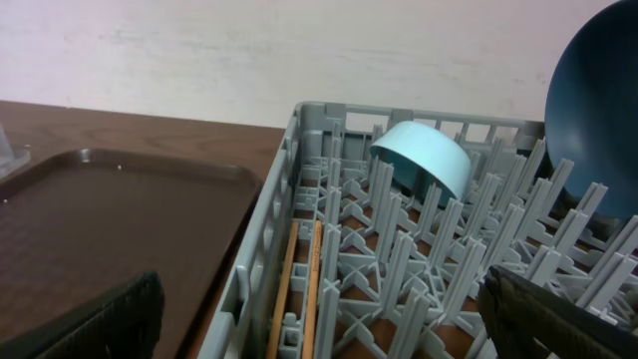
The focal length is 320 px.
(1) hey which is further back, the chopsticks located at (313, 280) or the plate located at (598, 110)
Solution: the plate
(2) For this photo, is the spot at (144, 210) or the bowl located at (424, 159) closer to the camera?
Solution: the bowl located at (424, 159)
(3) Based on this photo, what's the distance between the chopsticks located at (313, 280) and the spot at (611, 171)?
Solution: roughly 0.373 metres
